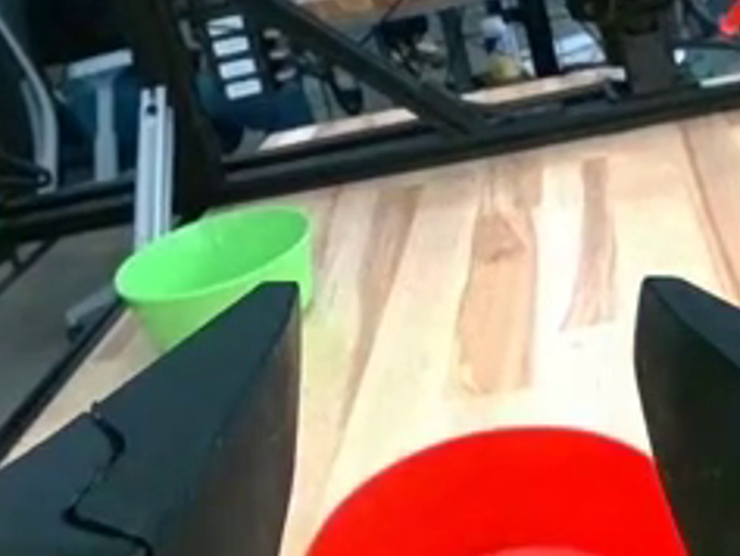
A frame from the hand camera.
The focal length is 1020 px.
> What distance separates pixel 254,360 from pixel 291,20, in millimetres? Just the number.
714
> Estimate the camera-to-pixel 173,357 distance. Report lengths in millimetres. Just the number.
86
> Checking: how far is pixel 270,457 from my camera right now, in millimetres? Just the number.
91
